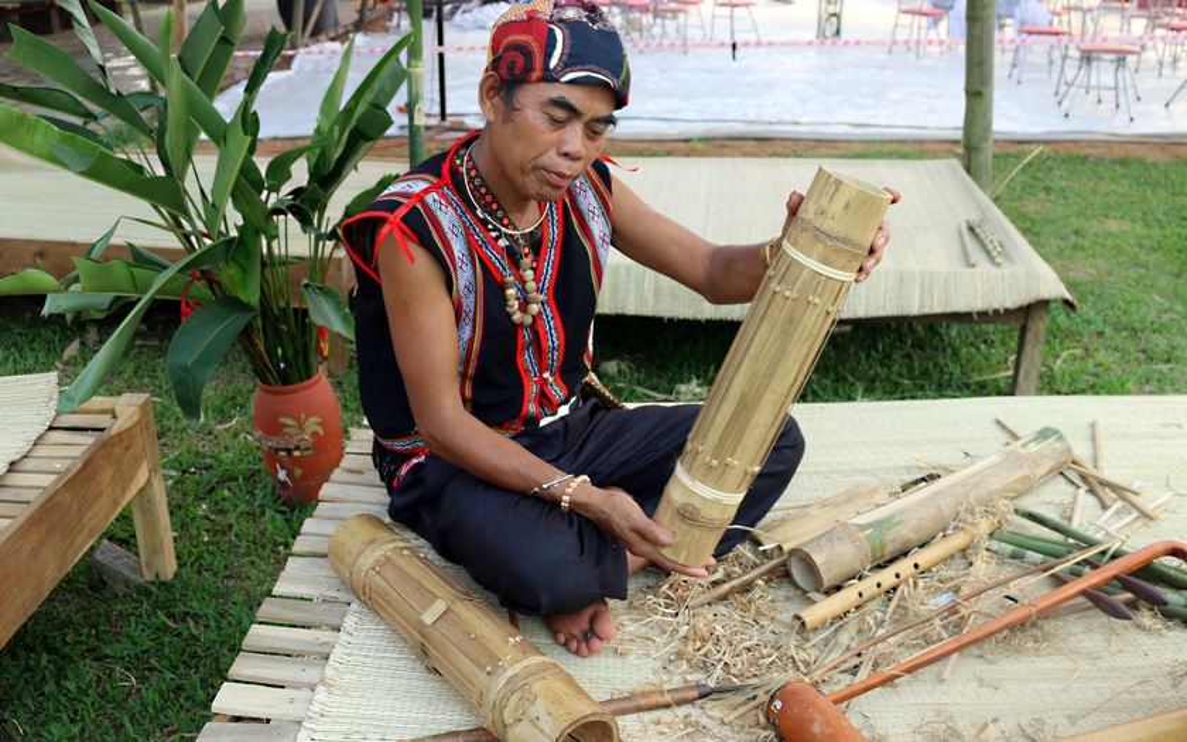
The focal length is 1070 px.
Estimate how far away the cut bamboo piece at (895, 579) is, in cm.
220.5
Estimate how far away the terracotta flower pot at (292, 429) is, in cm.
294.3
